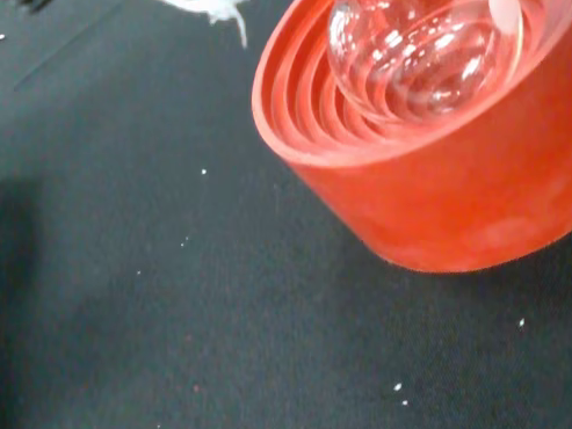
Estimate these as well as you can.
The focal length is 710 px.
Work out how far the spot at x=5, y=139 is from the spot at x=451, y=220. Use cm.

33.2 centimeters.

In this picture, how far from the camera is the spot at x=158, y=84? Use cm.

35.1 centimeters.

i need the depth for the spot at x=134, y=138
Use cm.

33.3 centimeters.

